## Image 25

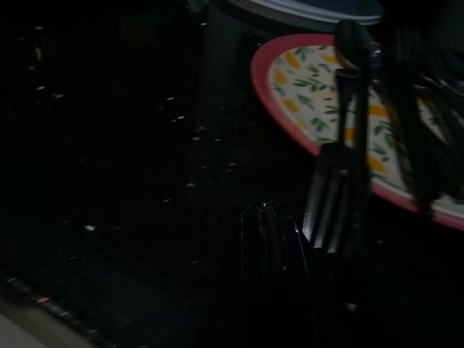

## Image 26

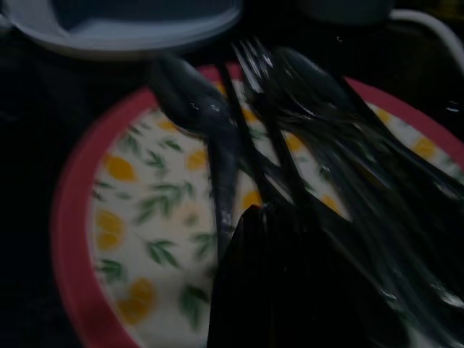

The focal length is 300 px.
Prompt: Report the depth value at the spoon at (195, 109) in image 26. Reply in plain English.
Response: I'd estimate 14.0 cm.

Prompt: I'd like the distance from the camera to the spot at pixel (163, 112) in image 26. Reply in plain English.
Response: Around 16.6 cm.

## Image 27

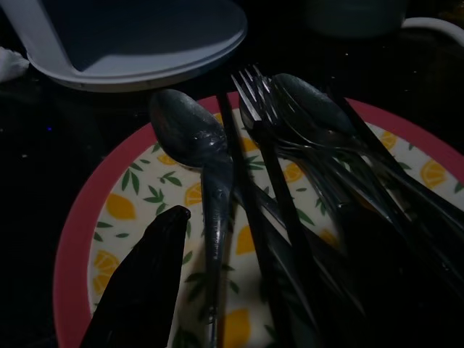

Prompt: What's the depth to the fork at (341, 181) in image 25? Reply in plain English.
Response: Around 11.5 cm.

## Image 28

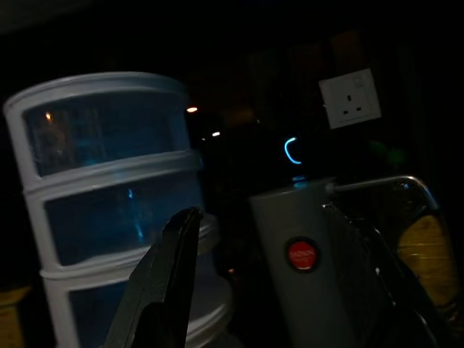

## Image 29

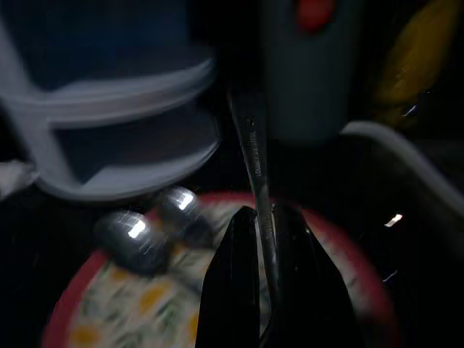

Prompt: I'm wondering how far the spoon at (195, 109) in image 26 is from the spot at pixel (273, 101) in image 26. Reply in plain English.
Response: I get 3.9 cm.

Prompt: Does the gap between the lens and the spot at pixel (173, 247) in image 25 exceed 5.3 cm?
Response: Yes.

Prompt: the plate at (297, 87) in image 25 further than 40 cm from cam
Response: No.

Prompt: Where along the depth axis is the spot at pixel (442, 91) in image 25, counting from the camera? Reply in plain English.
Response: 21.7 cm.

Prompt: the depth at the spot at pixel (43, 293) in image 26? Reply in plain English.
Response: Roughly 11.4 cm.

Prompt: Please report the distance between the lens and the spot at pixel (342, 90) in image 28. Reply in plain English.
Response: Roughly 54.9 cm from the viewpoint.

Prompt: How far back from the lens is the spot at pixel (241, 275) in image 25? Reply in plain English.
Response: 7.1 cm from the camera.

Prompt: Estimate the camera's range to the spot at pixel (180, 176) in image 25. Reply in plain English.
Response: Roughly 14.6 cm.

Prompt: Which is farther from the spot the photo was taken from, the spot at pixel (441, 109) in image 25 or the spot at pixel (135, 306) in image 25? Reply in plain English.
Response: That's the spot at pixel (441, 109) in image 25.

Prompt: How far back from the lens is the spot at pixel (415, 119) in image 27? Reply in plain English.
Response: 21.4 cm from the camera.

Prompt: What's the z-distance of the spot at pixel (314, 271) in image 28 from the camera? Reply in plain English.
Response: 41.7 cm.

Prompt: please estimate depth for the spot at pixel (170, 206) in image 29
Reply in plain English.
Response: The camera is 24.6 cm from the spot at pixel (170, 206) in image 29.

